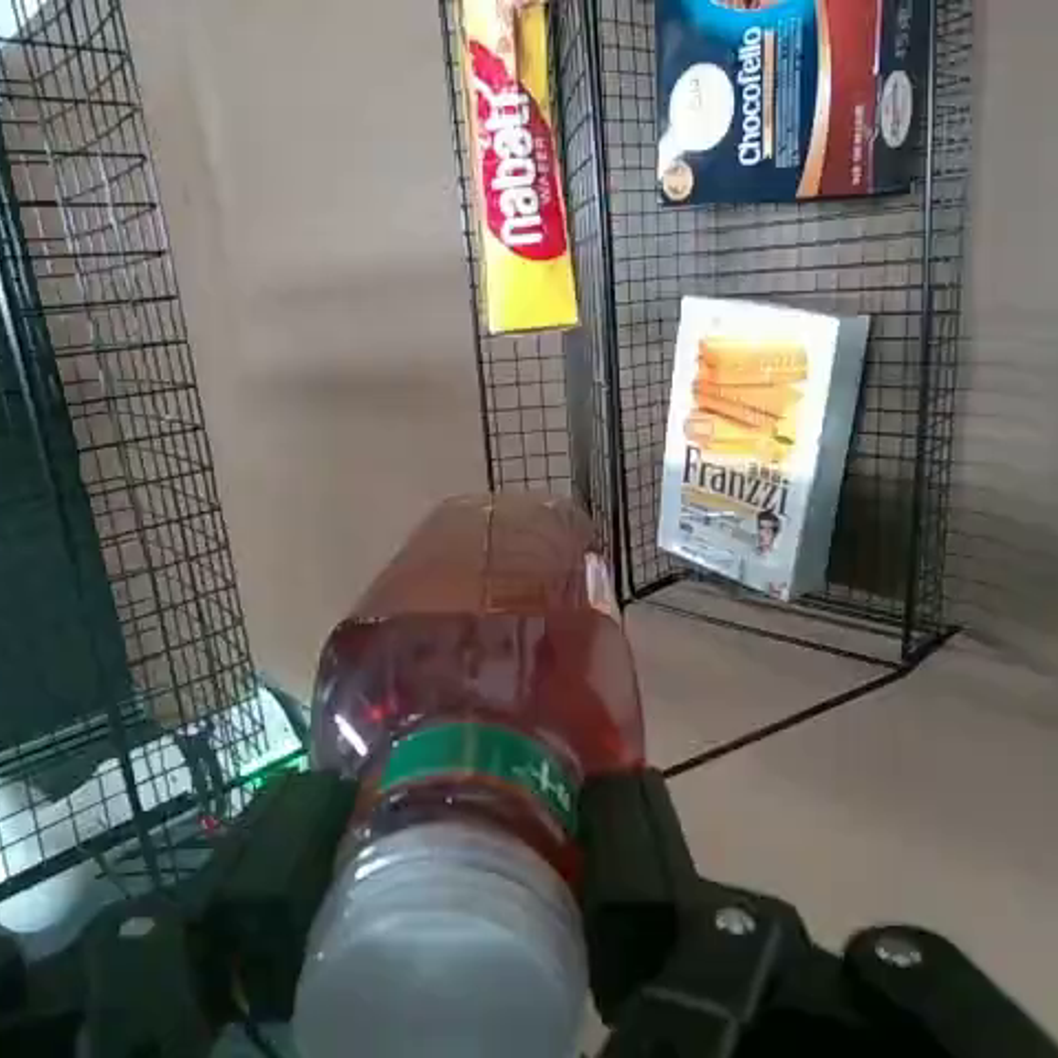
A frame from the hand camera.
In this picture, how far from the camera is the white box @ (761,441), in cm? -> Looks like 46.6 centimetres.
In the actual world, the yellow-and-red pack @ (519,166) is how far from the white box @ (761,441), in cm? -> I'd say 21.4 centimetres.
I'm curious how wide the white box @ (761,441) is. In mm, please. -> About 102 millimetres across.
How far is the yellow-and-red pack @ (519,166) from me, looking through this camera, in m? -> Maybe 0.323 metres.
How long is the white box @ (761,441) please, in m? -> It's 0.160 metres long.
